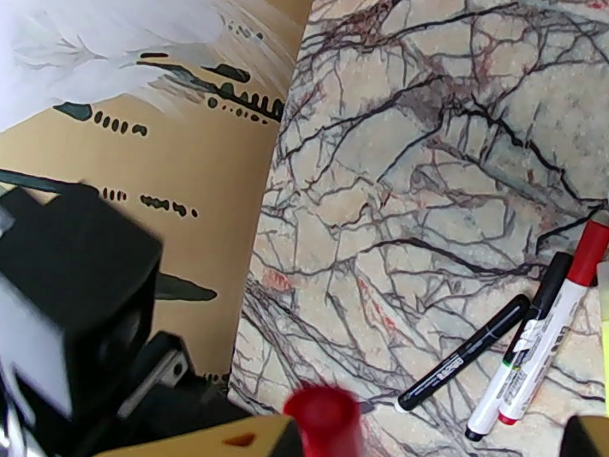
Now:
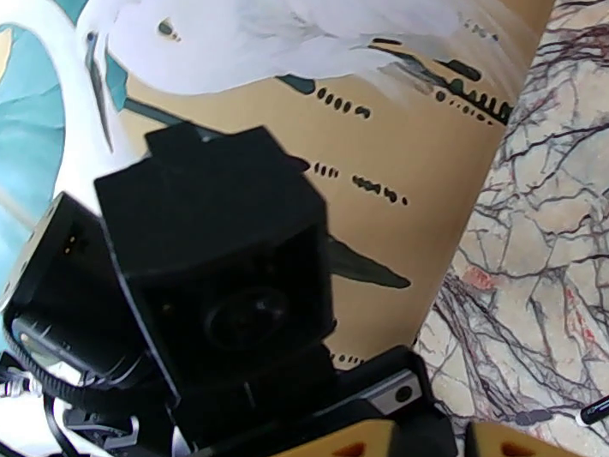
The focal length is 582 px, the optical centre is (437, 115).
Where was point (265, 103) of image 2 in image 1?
[49, 135]
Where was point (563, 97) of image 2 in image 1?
[328, 88]
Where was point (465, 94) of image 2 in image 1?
[236, 97]
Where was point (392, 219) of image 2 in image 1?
[187, 233]
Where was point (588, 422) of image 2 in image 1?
[408, 408]
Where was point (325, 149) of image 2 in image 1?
[109, 173]
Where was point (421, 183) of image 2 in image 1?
[207, 193]
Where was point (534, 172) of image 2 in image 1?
[311, 167]
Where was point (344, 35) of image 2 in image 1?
[113, 55]
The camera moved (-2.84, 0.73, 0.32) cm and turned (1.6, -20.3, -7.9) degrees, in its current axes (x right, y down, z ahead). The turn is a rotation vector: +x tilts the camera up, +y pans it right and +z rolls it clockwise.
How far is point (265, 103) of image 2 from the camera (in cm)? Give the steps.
Same point in image 1: (49, 135)
Lens distortion: too large to triangulate
Depth by eye ≈ 68.9 cm
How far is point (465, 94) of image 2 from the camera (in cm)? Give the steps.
Same point in image 1: (236, 97)
Lens distortion: too large to triangulate
Depth by eye ≈ 78.5 cm
